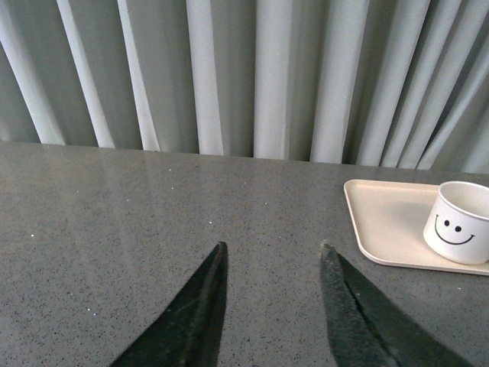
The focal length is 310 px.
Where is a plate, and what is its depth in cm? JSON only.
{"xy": [390, 212], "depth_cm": 53.1}
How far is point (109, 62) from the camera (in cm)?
64.3
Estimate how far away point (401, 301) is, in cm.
37.2
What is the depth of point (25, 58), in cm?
63.8
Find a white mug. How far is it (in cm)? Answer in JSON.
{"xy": [455, 232], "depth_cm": 40.6}
